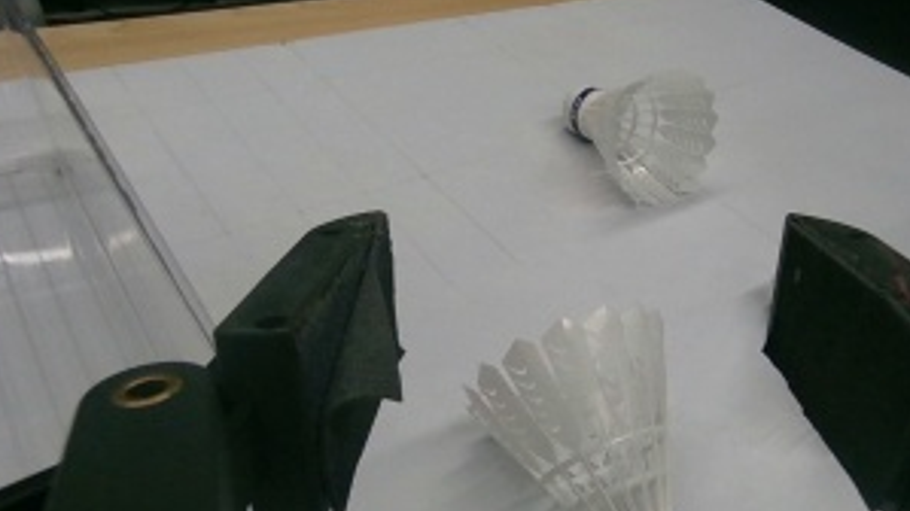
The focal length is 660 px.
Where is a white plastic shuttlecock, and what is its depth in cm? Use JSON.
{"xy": [646, 123], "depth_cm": 31.4}
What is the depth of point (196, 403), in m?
0.069
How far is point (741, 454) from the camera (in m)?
0.222
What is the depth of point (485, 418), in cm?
18.3
